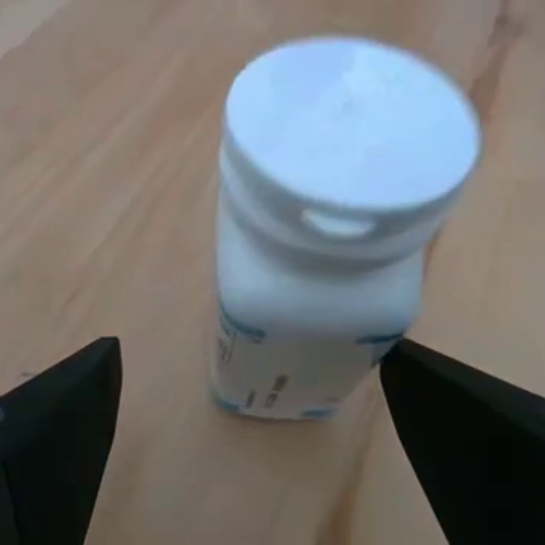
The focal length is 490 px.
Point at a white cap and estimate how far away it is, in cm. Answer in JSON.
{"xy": [353, 138], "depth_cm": 6.7}
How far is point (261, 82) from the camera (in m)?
0.072
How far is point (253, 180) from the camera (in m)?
0.067
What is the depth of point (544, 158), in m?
0.187
